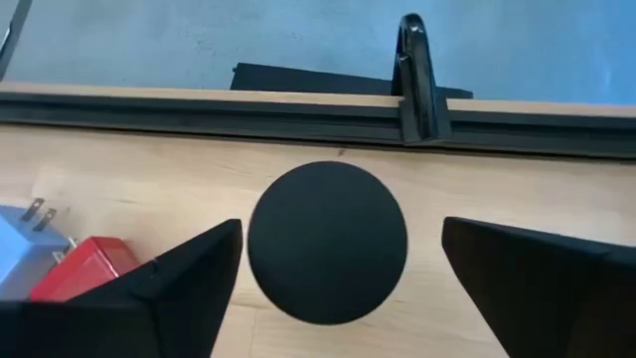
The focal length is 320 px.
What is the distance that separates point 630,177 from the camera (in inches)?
6.80

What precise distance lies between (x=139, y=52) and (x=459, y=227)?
1529 millimetres

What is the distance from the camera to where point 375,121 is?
0.187 meters

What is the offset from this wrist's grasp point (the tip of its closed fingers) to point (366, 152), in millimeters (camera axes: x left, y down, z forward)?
(-20, -34, 89)

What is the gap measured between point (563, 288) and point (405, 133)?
0.120m

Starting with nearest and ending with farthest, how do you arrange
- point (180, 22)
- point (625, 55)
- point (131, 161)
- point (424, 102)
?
point (424, 102) → point (131, 161) → point (625, 55) → point (180, 22)

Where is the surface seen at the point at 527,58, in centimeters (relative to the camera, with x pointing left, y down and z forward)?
(-70.7, -40.0, 106.9)

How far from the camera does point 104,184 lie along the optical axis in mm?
220

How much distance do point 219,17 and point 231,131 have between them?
1.304 m

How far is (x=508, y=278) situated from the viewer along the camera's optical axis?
0.253 ft

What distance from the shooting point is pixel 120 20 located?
1368 millimetres

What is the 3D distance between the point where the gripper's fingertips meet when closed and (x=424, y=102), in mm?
92

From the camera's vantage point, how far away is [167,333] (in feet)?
0.209

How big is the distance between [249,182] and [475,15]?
4.111 feet

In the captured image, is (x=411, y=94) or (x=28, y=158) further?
(x=28, y=158)

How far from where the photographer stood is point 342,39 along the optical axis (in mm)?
1191

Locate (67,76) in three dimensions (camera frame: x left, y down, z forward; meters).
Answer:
(1.036, -0.425, 1.335)

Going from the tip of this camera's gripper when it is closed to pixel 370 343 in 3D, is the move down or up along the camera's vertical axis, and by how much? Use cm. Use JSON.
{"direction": "down", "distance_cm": 7.0}

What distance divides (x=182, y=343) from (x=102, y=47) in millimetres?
1648

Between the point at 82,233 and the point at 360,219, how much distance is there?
0.684ft

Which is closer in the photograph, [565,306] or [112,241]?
[565,306]

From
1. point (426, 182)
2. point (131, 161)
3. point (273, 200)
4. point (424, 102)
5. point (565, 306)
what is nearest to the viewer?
point (565, 306)

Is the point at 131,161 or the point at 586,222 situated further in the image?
the point at 131,161

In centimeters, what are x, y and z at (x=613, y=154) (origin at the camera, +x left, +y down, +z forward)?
(-15.5, -1.2, 16.7)

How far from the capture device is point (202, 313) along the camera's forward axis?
7.8cm

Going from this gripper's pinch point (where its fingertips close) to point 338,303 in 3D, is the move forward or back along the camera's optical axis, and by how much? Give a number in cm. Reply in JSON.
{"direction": "back", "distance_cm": 2.3}

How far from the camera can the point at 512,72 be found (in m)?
1.064
